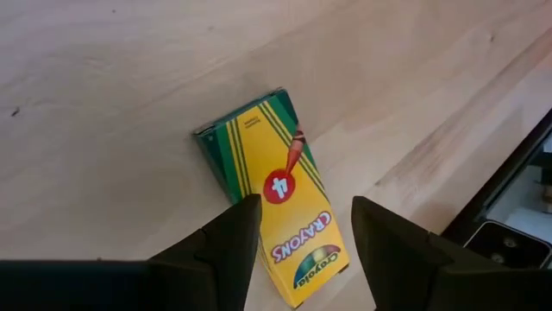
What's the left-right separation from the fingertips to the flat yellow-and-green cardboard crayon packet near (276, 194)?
Left by 0.011 m.
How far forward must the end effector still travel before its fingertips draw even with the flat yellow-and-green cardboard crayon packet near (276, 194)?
0.009 m.
